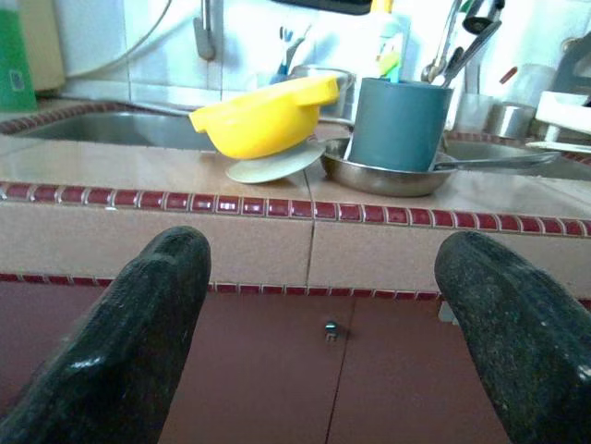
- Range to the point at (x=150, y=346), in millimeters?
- Around 63 millimeters.
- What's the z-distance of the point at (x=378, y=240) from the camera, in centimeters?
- Around 30.3 centimeters.
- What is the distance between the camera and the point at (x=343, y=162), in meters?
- Around 0.322 meters.
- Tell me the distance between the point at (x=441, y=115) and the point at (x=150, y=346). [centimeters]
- Around 30.5 centimeters.
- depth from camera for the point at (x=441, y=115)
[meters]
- Around 0.308 meters.
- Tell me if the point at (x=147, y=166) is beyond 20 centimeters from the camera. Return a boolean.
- True
